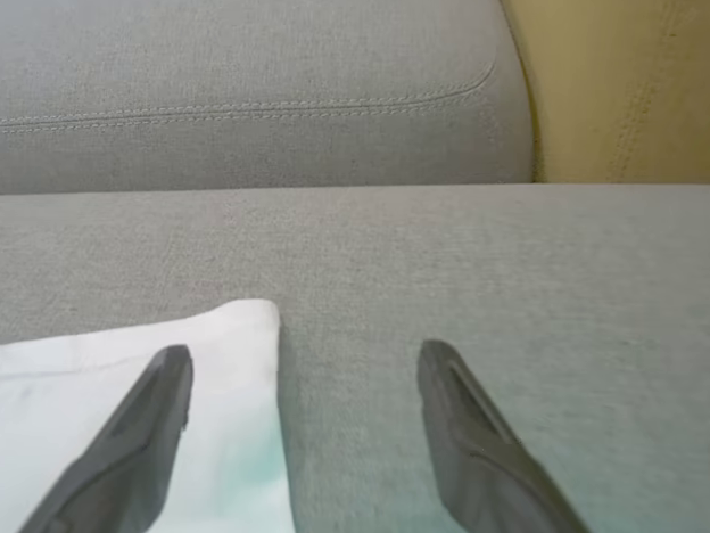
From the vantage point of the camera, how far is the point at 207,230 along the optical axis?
22.9cm

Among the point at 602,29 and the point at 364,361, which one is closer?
the point at 364,361

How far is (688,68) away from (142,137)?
33.5 cm

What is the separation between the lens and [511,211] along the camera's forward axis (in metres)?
0.236

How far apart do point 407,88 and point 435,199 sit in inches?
6.93

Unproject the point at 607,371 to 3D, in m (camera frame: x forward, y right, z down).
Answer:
(0.166, 0.072, 0.031)

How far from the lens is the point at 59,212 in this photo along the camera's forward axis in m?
0.249

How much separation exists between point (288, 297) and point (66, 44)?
1.196ft

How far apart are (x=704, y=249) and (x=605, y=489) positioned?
11.5 centimetres

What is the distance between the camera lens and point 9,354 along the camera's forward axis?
17.3 cm

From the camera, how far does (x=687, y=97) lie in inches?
12.73

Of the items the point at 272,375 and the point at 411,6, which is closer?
the point at 272,375

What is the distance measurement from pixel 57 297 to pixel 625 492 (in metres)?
0.190

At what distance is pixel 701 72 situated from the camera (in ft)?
1.028

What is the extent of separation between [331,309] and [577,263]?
8.8 cm

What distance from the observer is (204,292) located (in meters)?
0.197

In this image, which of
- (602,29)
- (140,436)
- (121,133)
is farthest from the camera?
(121,133)

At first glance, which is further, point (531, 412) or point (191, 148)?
point (191, 148)

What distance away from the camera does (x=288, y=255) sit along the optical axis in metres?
0.213

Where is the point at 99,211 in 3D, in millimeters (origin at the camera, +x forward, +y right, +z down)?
(247, -116, -25)

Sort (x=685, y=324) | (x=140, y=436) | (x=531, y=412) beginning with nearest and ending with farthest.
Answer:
(x=140, y=436), (x=531, y=412), (x=685, y=324)

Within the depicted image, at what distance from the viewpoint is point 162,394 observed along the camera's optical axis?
0.299ft

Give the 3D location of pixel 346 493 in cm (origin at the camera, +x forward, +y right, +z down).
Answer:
(13.6, -0.2, 5.7)
